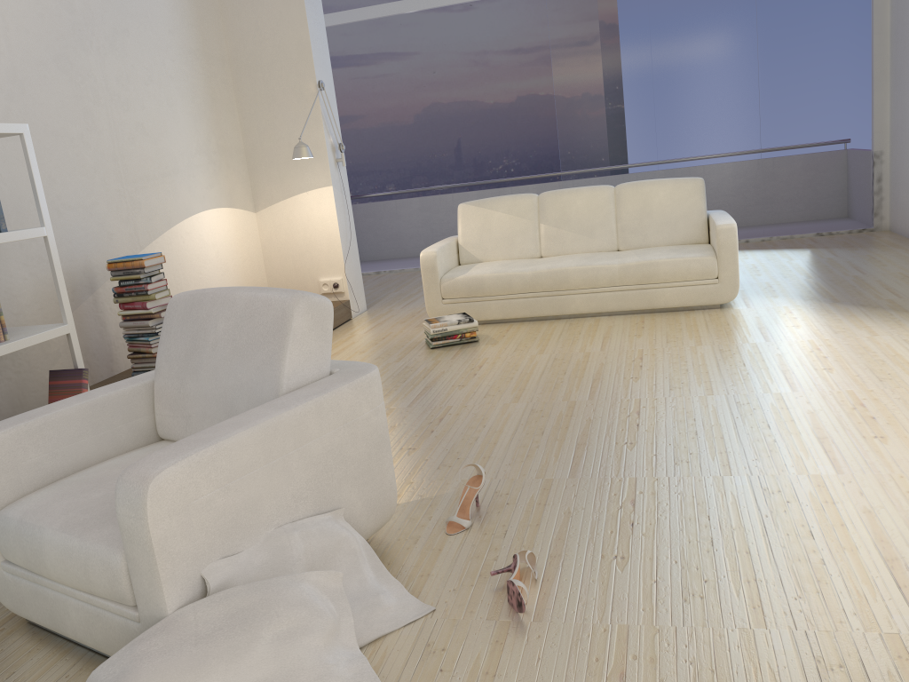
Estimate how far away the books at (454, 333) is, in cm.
522.0
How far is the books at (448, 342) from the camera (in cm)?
523.5
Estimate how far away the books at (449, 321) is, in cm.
520.5
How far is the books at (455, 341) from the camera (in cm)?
523.0
